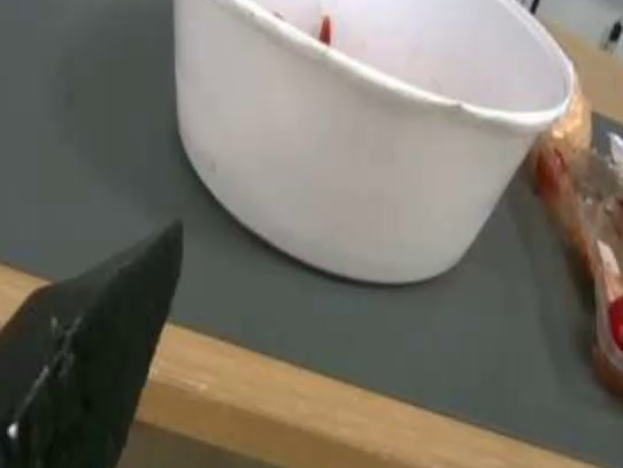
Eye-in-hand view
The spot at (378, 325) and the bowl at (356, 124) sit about 3.1 inches from each other.
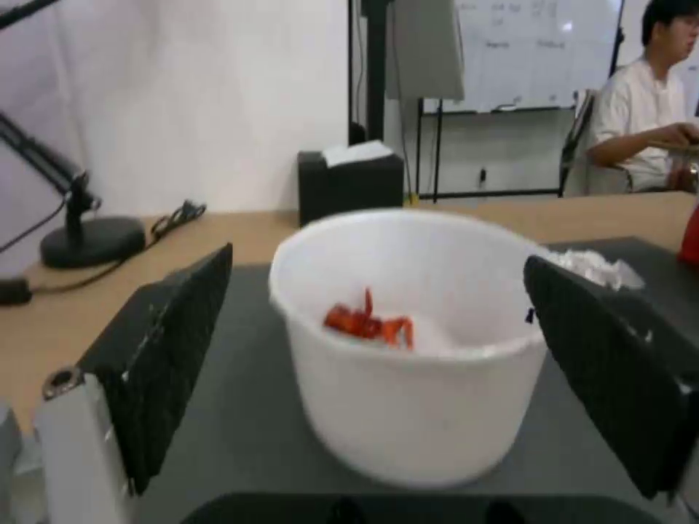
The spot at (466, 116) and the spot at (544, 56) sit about 27.0 inches from each other.
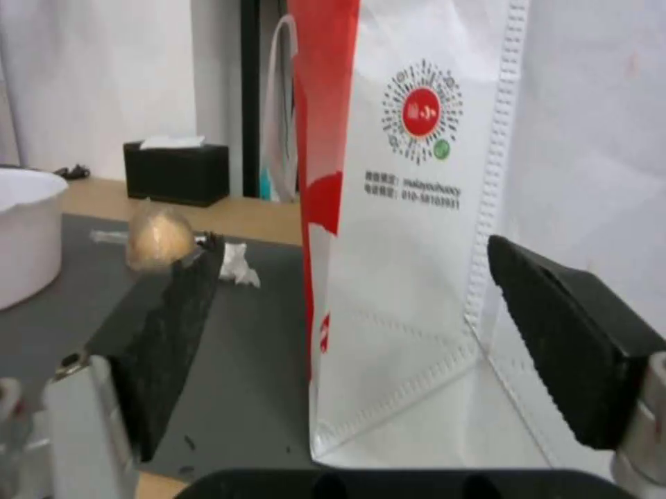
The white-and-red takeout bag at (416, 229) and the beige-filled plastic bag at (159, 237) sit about 16.3 inches from each other.
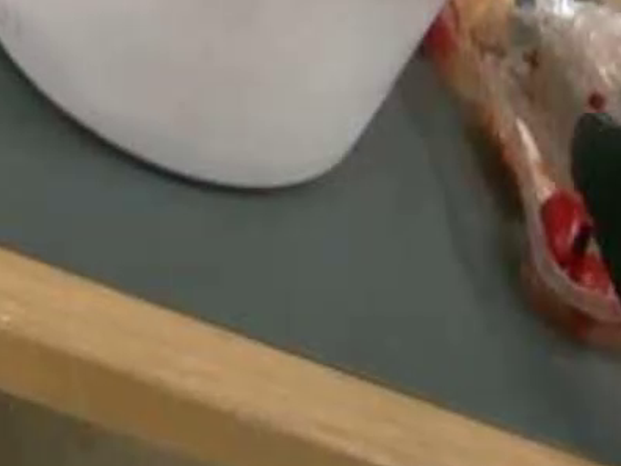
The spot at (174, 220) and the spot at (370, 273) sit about 3.1 inches from each other.
